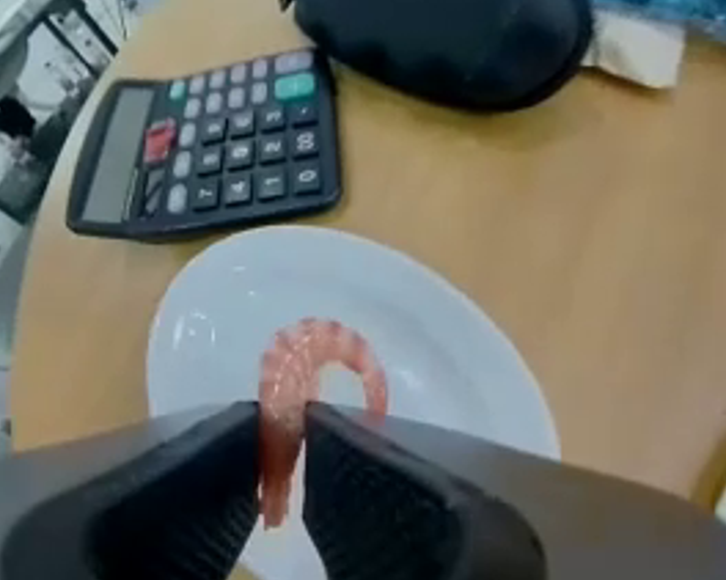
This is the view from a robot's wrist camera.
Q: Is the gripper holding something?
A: Yes, it is holding a pink shrimp.
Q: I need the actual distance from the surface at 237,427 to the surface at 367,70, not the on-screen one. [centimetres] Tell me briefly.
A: About 18 cm.
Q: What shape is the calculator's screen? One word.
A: rectangular
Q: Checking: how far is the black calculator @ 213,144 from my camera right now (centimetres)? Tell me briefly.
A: Close to 20 cm.
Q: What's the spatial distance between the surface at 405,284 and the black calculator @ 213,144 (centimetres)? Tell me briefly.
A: Roughly 13 cm in a straight line.
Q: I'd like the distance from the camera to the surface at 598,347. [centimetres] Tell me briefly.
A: About 15 cm.
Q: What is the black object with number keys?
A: a calculator
